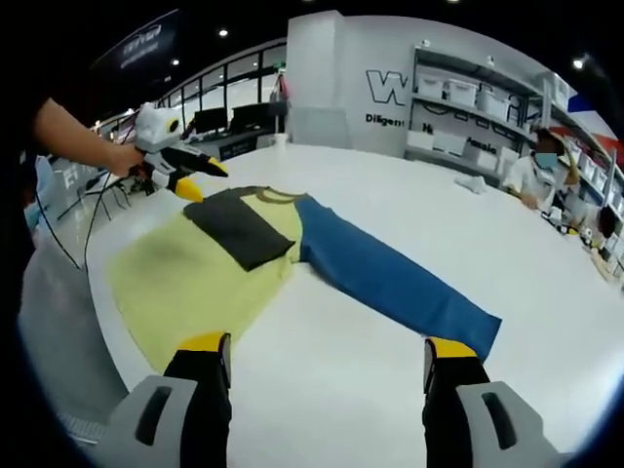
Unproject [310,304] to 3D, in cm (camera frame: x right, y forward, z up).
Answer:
(-1.5, 23.5, -7.2)

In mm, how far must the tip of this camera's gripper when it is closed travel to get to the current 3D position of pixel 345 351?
80

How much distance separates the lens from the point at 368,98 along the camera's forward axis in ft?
6.88

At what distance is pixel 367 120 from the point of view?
225.8 centimetres

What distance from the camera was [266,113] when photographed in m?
2.32

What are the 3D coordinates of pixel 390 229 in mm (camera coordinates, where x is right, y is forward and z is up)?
(126, 374, 26)

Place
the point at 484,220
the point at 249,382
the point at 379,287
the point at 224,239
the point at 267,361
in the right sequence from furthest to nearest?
the point at 484,220 → the point at 224,239 → the point at 379,287 → the point at 267,361 → the point at 249,382

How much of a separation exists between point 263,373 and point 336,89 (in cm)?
285.5

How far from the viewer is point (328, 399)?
145 mm

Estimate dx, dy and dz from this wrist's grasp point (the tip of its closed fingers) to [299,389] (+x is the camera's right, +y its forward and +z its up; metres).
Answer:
(-0.033, 0.024, -0.077)

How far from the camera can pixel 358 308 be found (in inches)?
9.11

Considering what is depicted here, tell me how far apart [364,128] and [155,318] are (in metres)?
2.76

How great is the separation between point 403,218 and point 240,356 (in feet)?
1.26

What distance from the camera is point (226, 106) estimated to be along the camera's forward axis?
11.152 ft

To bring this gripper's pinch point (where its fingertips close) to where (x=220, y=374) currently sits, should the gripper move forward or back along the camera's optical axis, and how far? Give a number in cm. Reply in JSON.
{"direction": "back", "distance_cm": 6.0}

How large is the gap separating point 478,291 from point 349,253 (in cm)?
21.4

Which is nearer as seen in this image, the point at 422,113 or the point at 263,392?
the point at 263,392

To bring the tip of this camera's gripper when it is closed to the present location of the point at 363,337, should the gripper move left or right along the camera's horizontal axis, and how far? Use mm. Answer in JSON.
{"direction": "right", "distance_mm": 31}

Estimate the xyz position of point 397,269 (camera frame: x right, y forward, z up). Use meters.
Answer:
(0.107, 0.283, -0.038)

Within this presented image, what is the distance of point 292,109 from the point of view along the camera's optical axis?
113.4 centimetres

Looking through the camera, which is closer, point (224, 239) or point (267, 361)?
point (267, 361)

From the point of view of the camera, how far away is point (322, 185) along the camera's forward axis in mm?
546

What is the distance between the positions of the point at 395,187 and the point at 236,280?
1.622 feet

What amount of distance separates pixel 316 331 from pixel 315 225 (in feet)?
0.68

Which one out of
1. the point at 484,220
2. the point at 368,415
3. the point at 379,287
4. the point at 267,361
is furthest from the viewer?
the point at 484,220

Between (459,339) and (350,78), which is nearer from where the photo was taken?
(459,339)

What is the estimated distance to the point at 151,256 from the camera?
0.28 meters
